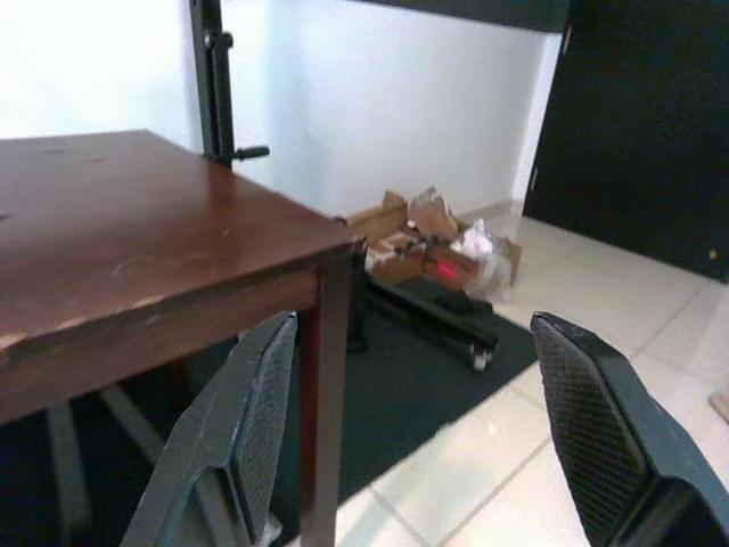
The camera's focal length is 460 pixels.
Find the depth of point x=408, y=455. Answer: 41.8 in
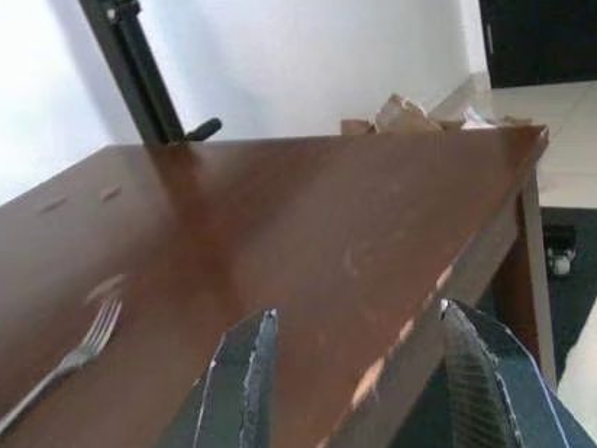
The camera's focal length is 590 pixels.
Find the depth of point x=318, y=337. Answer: 13.1 in
